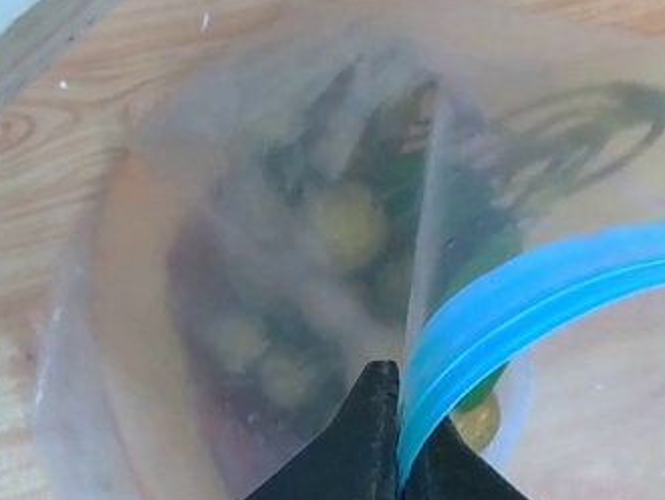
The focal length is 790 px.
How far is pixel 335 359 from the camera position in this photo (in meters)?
0.316

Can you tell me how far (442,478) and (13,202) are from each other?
0.955ft

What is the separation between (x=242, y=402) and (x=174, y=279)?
0.195 feet

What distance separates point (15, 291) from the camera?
0.338 metres

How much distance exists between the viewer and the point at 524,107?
1.119 feet

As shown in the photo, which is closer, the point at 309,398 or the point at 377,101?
the point at 309,398

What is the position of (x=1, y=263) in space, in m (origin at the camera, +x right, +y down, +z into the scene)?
(-0.137, 0.006, 0.338)

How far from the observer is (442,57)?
34.5 cm

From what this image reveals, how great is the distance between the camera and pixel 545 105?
34.2 cm

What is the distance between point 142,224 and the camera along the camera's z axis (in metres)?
0.340

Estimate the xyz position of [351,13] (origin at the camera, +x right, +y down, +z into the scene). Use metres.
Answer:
(0.009, -0.102, 0.347)

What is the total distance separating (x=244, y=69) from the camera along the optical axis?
13.49 inches

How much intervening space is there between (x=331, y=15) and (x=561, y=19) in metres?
0.103

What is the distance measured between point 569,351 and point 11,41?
26.2 centimetres

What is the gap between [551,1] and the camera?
352 mm

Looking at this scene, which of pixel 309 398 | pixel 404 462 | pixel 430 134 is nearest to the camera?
pixel 404 462

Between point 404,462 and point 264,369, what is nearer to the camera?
point 404,462

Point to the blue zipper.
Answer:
[633, 259]
